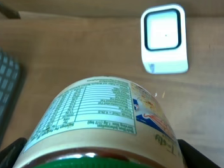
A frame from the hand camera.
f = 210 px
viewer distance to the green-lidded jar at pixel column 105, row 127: 0.069 m
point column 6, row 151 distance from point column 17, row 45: 0.722 m
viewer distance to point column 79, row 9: 0.613 m
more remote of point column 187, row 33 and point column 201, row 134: Point column 187, row 33
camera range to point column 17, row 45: 0.715 m
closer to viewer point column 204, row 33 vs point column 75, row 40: Point column 204, row 33
